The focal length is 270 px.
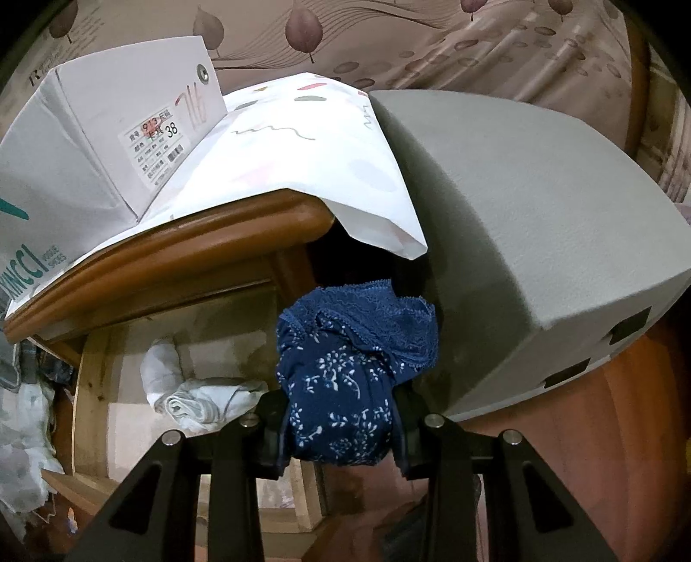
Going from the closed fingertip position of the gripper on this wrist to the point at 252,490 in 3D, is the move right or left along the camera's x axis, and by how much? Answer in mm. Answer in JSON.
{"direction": "left", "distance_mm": 24}

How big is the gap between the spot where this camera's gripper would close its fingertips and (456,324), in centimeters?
9.4

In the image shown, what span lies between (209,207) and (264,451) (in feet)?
0.317

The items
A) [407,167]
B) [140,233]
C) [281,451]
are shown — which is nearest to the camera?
[281,451]

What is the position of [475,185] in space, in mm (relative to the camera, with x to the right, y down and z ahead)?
(81, -69, 137)

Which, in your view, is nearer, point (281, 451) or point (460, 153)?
point (281, 451)

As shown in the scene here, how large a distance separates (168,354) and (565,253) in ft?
1.304

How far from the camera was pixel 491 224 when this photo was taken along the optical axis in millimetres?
117

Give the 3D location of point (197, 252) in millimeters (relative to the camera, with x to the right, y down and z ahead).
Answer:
(-65, -21, 107)

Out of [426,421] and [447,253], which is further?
[447,253]

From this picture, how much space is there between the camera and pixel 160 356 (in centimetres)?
27.4

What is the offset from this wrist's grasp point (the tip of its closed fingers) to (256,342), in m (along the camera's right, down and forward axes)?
(-0.105, 0.016, 0.182)

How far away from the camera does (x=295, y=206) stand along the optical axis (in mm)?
106

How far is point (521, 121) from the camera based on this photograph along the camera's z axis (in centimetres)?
21.2

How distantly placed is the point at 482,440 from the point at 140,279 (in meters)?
0.166

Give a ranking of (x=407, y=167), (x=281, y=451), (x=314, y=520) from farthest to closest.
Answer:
(x=407, y=167)
(x=314, y=520)
(x=281, y=451)

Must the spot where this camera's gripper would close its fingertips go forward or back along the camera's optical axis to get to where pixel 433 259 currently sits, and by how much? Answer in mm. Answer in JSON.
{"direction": "forward", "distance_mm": 71}

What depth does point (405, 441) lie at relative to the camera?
0.230 ft

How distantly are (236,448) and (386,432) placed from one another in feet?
0.160

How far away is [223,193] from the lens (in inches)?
3.98

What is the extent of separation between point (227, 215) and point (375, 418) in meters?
0.097

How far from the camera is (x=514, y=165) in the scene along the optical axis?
149 millimetres

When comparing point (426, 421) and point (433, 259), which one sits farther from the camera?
point (433, 259)

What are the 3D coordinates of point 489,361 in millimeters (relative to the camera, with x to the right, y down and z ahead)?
(83, 35, 130)

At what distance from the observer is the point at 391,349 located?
3.99 inches

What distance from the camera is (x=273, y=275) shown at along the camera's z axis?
17.4 cm

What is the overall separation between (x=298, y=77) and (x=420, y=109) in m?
0.196
